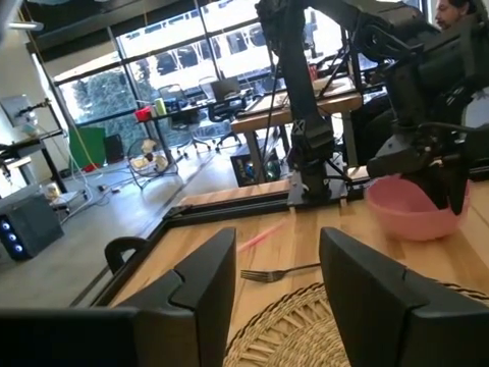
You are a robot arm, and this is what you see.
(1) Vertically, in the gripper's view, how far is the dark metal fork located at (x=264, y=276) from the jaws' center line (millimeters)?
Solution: 257 millimetres down
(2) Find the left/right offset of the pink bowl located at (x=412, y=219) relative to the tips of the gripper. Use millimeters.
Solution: 226 millimetres to the right
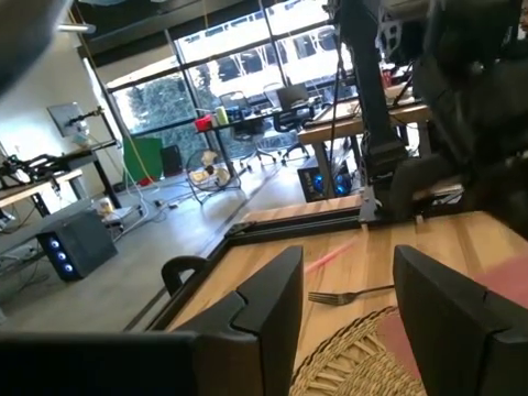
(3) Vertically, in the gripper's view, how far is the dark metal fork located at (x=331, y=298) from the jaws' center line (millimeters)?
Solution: 260 millimetres down
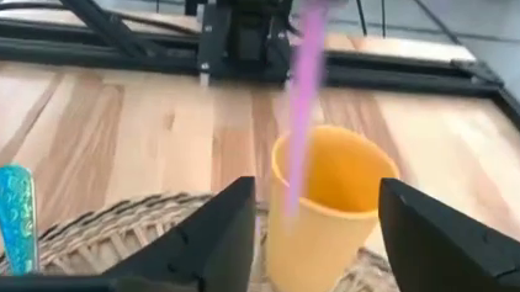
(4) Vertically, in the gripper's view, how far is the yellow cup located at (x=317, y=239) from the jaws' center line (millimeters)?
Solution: 92 millimetres down
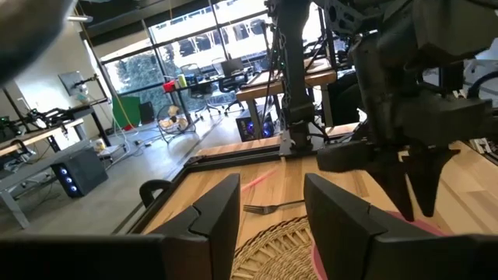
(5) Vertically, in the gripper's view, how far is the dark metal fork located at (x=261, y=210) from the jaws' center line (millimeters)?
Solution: 256 millimetres down
